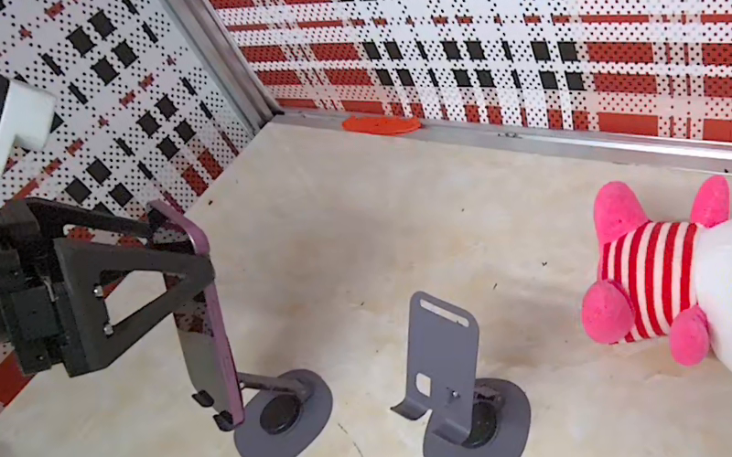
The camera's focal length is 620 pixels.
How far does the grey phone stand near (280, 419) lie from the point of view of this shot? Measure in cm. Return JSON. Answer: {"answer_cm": 53.7}
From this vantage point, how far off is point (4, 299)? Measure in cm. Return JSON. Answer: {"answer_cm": 38.1}
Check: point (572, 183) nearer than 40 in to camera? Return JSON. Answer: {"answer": true}
